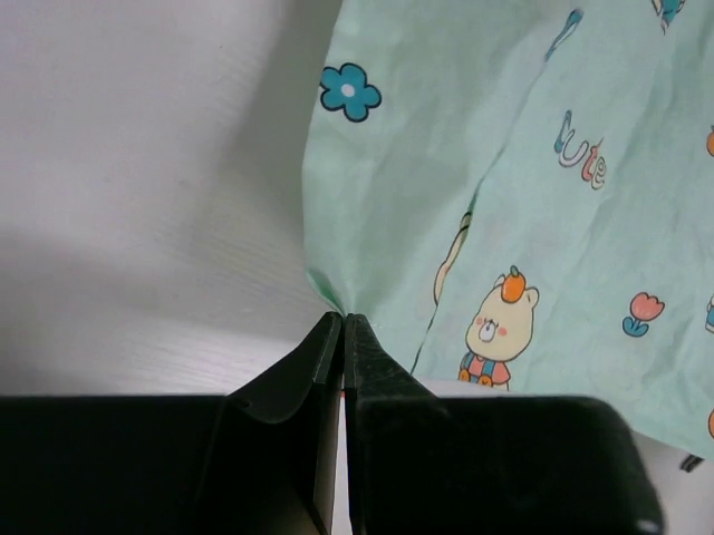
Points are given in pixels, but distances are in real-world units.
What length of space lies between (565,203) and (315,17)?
0.204m

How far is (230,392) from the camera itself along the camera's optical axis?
0.238 m

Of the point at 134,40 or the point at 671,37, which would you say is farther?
the point at 671,37

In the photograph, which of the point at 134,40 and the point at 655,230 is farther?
the point at 655,230

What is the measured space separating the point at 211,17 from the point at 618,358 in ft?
1.274

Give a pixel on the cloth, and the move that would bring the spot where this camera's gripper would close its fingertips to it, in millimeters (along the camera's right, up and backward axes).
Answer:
(502, 167), offset (92, 80, -113)

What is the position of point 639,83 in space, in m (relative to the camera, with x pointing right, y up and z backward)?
(0.197, 0.135, -0.305)

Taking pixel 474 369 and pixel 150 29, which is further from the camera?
pixel 474 369

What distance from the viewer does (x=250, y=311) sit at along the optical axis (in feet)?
0.757

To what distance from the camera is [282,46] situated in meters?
0.203

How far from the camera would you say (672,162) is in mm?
345

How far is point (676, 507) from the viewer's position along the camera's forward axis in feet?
1.789

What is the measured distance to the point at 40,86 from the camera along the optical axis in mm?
169

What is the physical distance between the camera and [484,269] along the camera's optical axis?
0.906 feet

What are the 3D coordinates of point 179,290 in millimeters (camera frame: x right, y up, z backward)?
(-88, -8, -212)

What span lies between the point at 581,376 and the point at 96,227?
360mm

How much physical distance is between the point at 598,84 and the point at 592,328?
186 millimetres

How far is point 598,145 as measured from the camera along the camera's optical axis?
0.994 ft
